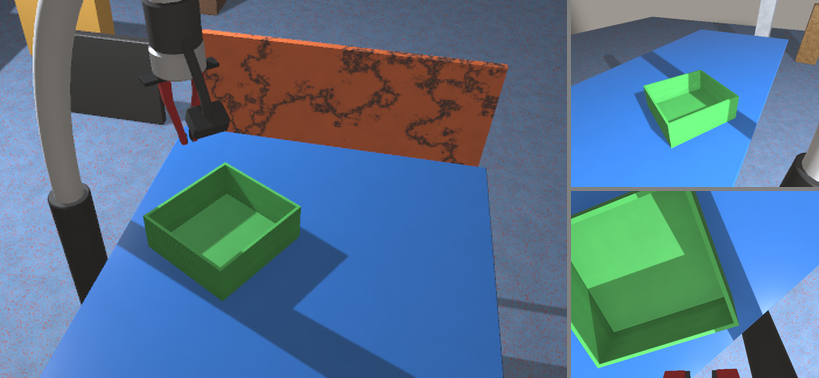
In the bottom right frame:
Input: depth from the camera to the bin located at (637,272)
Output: ~44.9cm.
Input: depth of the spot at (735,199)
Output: ~40.2cm.
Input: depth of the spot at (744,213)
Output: ~41.0cm.
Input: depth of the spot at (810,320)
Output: ~122.3cm.
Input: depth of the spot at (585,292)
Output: ~45.3cm.
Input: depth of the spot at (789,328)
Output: ~124.2cm.
